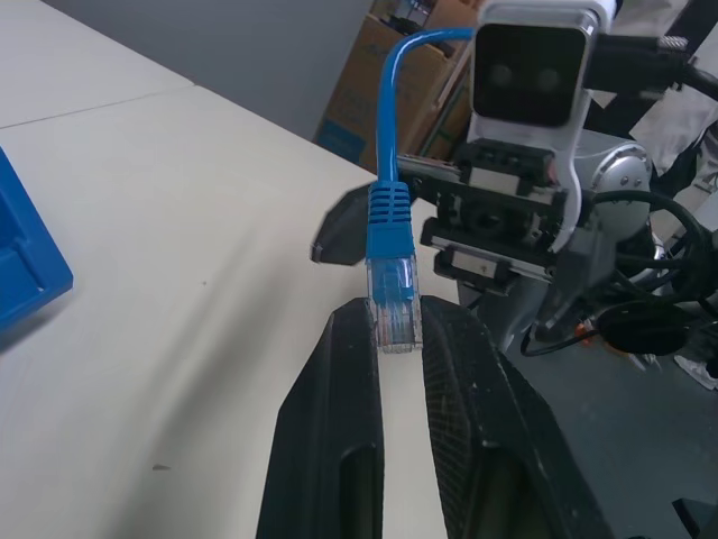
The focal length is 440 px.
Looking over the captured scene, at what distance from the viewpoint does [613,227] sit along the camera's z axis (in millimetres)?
280

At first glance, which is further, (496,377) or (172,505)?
(172,505)

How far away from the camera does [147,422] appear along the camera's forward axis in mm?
202

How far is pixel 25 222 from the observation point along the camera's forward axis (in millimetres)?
202

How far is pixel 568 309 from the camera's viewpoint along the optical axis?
0.468ft

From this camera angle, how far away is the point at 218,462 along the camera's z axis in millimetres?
202

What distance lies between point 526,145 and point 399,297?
0.117 meters

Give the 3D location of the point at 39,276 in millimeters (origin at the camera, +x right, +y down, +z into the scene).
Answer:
(-148, 3, 203)

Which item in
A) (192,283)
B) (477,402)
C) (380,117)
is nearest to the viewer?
(477,402)

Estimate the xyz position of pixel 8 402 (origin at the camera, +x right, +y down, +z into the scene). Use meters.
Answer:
(-0.145, 0.054, 0.180)

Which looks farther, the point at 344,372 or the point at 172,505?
the point at 172,505

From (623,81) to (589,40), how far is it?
0.095ft

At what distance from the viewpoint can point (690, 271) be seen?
10.59 inches

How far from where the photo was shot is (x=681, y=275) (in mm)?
278

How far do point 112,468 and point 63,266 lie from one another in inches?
4.04

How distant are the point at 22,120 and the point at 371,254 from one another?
38.1cm

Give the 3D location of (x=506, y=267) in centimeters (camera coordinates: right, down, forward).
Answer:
(6.4, -0.1, 19.3)

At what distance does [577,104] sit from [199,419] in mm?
215

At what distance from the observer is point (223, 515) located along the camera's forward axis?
18.3 centimetres

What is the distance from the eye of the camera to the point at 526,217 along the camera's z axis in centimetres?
18.6

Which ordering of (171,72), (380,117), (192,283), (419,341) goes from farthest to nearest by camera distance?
(171,72) → (192,283) → (380,117) → (419,341)

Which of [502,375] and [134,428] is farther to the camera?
[134,428]

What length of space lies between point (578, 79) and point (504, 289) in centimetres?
8.9
